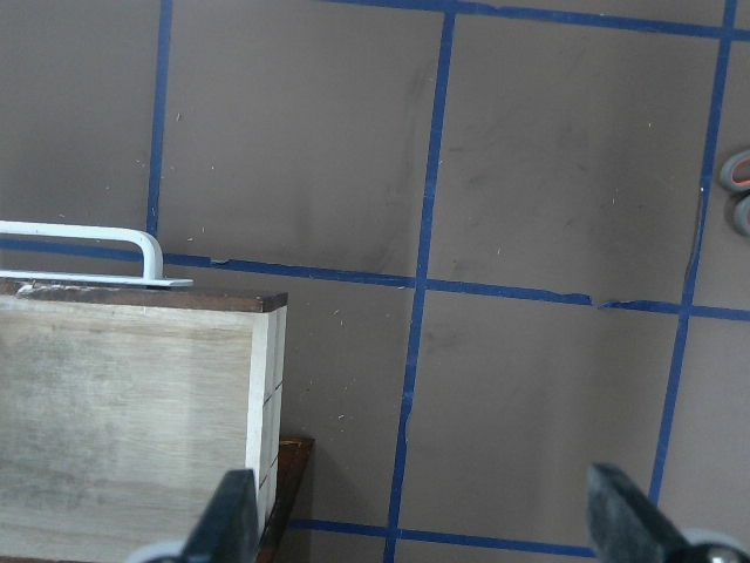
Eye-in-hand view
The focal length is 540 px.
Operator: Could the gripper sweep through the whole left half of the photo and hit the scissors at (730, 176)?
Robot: No.
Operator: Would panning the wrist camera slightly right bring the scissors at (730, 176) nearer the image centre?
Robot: Yes.
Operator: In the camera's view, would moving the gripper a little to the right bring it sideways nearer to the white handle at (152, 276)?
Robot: No.
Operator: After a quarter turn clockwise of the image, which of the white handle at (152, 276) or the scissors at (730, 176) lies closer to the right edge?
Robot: The scissors.
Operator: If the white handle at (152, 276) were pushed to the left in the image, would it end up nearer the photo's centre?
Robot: No.
